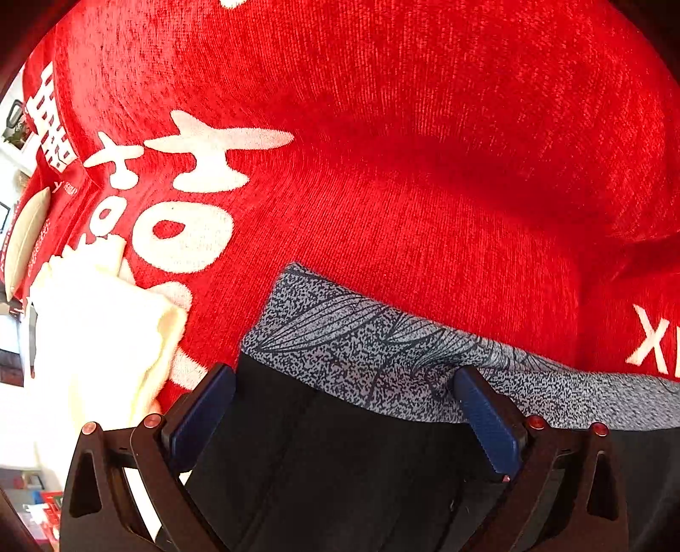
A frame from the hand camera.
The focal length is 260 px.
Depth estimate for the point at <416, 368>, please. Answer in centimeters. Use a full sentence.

The point at <416, 368> sits 12.5 centimetres from the camera.

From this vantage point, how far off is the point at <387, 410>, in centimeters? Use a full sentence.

The estimated depth of the point at <387, 410> from the camera is 12.1 centimetres.

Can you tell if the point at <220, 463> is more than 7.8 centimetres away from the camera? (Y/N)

Y

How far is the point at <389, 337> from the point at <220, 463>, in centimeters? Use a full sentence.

The estimated distance from the point at <220, 463> to the point at <389, 337> is 11.8 centimetres.

